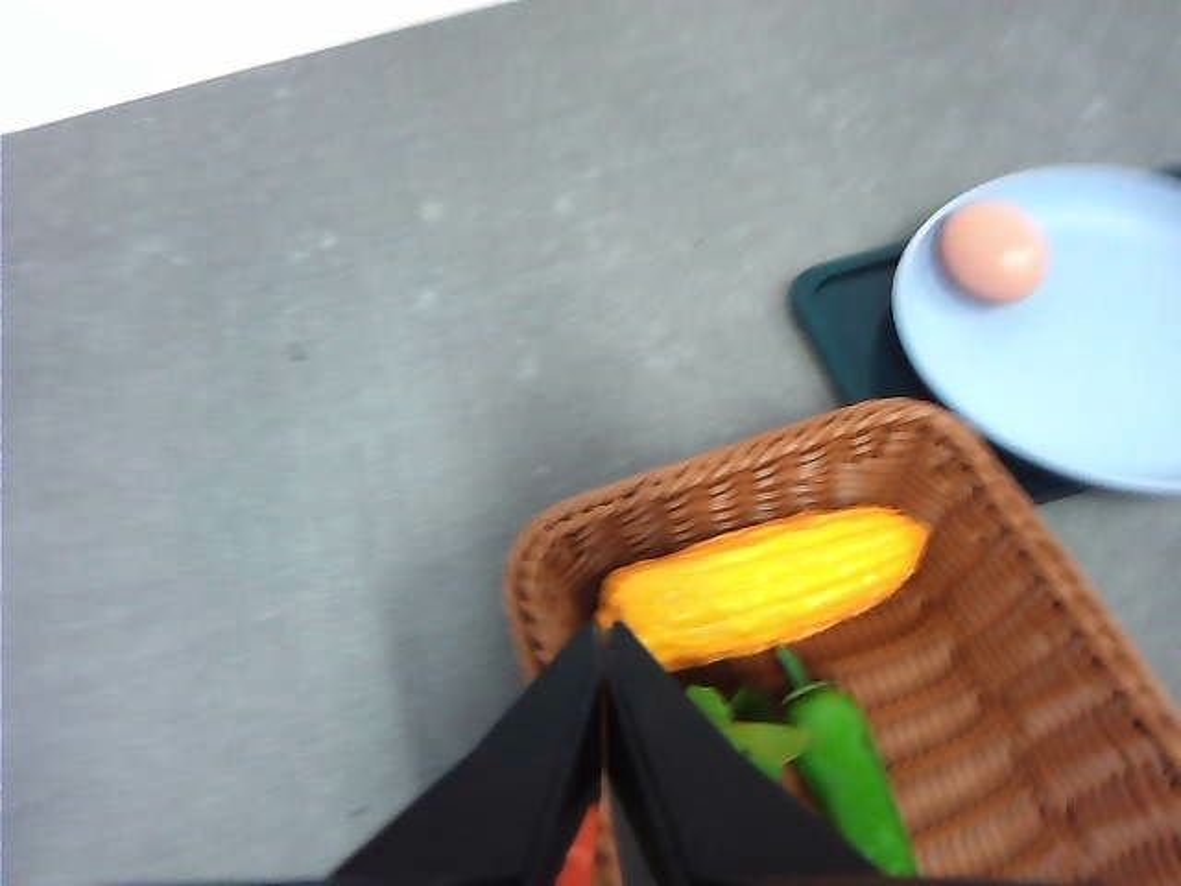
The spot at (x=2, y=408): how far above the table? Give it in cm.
0.0 centimetres
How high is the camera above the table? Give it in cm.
35.7 centimetres
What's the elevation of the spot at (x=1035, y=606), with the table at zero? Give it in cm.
5.2 centimetres
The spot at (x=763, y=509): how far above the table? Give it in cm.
3.6 centimetres
